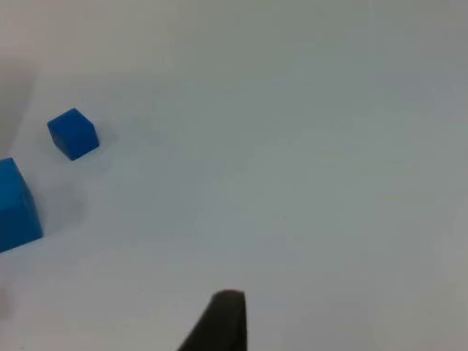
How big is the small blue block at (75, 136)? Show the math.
True span ≈ 3.9 cm
Endpoints: (63, 114), (84, 153)
Apparent span = √((84 - 63)² + (153 - 114)²) = 44 px
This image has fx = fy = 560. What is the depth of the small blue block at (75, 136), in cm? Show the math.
Depth = focal length · true span / apparent span = 560 · 3.9 / 44 = 49.6 cm
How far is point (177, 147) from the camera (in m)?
0.525
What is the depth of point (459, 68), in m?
0.595
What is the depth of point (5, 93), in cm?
57.1
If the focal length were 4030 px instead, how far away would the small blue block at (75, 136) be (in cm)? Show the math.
Depth = focal length · true span / apparent span = 4030 · 3.9 / 44 = 357.2 cm
